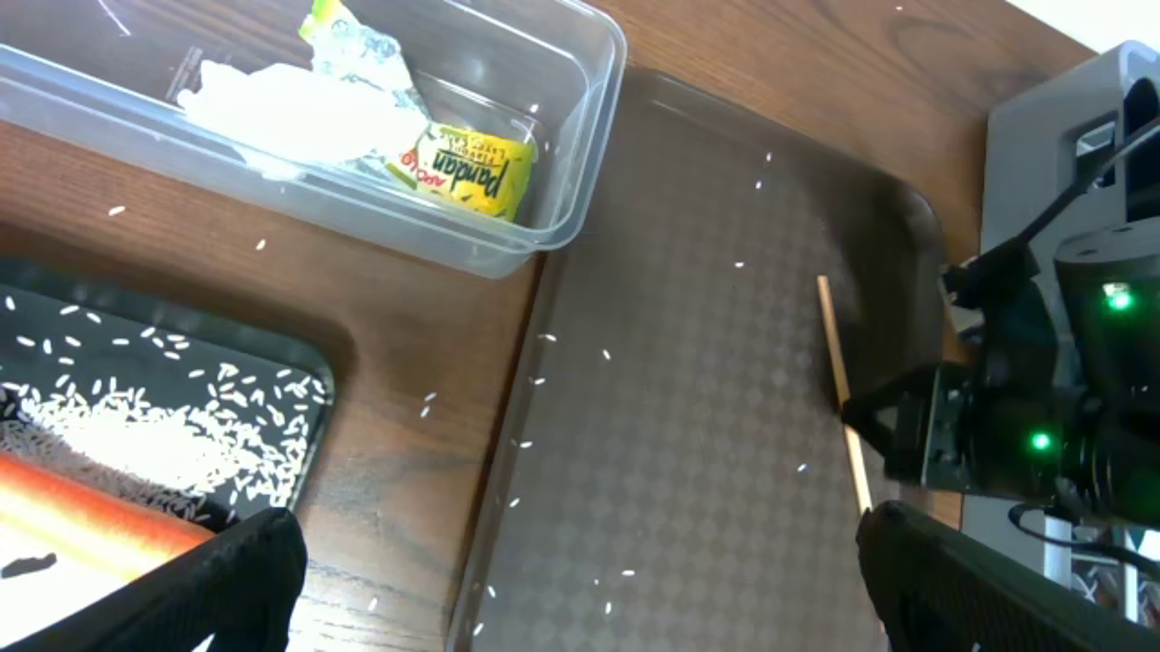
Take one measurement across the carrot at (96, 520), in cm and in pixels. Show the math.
Real span ≈ 2.9 cm
Edge pixels: (82, 560), (106, 494)
Span in the image = √((106 − 82)² + (560 − 494)²) = 70 px
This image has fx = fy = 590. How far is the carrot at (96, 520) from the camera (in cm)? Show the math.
Distance from the camera = focal length × real span / span in the image = 590 × 2.9 / 70 = 24.4 cm
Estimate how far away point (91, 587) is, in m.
0.26
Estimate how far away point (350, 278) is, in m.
0.32
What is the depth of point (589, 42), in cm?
30.5
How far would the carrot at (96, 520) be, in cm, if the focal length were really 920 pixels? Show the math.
Distance from the camera = focal length × real span / span in the image = 920 × 2.9 / 70 = 38.1 cm
